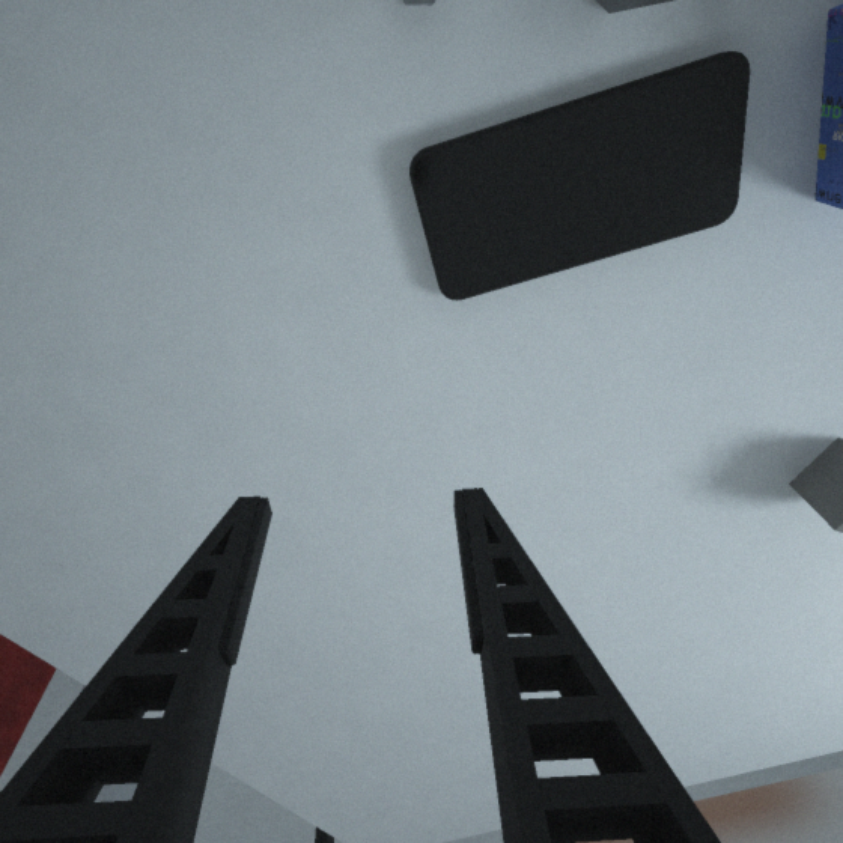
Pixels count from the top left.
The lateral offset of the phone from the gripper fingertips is 3.9 inches to the right.
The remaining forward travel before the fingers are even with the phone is 7.3 inches.
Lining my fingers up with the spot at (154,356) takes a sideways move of 5.2 inches to the left.
